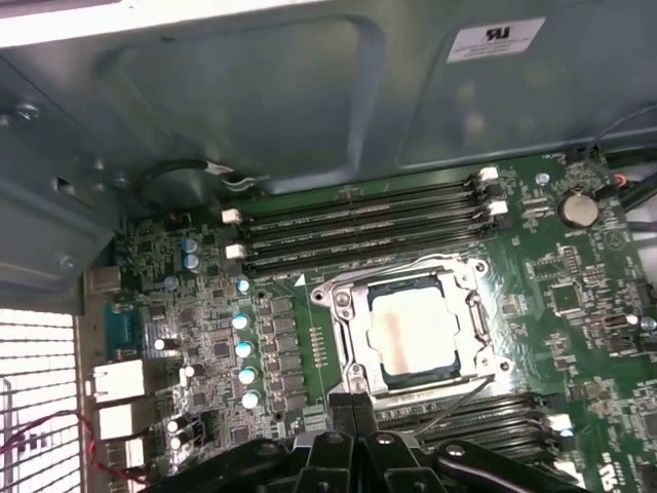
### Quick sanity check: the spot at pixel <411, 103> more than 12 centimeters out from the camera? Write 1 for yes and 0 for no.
1

